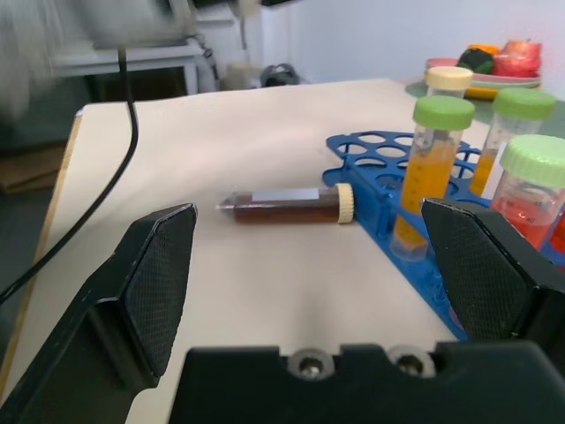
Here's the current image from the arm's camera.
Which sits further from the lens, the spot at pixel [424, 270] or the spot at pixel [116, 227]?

spot at pixel [116, 227]

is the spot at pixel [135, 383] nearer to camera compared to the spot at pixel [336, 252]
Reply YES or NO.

YES

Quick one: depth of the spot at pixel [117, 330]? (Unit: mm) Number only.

62

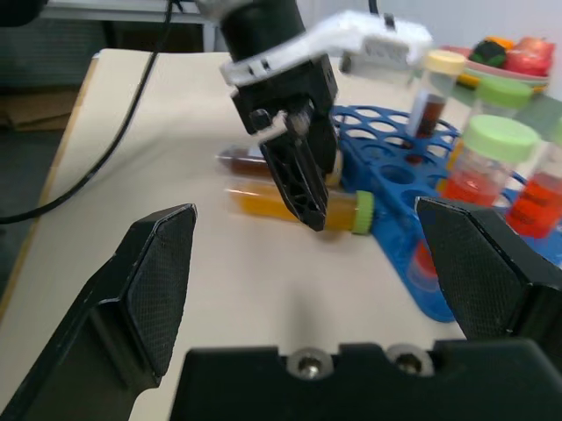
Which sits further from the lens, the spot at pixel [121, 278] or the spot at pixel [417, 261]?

spot at pixel [417, 261]

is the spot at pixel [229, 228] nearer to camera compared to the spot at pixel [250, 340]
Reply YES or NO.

NO

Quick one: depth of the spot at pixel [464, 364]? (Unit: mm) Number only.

45

